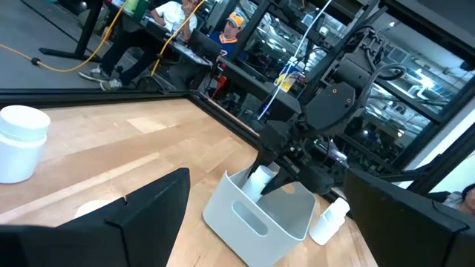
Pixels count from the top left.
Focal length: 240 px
The basket at (252, 222): how far in front of the fingers, along the direction the hand points? [cm] Round it. Don't use digits.
eighteen centimetres

How should the TCP move vertically in its camera image, up or down, to point straight at the basket at (252, 222)?
down

